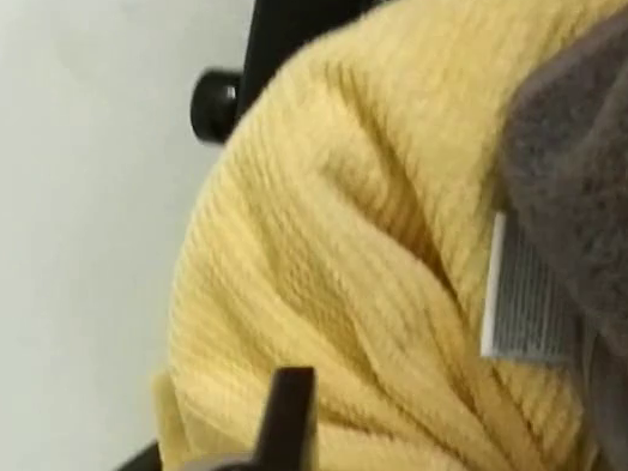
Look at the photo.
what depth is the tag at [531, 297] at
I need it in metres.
0.256
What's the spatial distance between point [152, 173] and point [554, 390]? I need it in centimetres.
75.6
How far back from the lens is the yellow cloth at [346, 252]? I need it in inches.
10.7
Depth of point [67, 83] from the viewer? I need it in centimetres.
96.9
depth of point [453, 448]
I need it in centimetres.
27.9
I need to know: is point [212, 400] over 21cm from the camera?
yes
